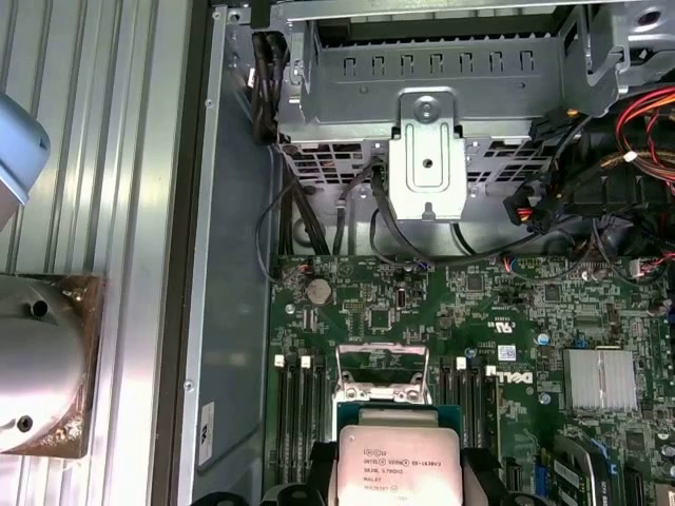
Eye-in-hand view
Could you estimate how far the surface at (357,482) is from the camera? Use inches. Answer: Roughly 5.2 inches.
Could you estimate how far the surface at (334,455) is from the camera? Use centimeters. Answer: Roughly 13.5 centimeters.
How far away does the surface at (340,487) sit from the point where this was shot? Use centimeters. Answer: Roughly 13.2 centimeters.
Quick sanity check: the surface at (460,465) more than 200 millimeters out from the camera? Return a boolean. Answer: False
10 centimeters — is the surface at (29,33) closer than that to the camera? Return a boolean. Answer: False
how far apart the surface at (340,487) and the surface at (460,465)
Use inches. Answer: Roughly 1.5 inches.
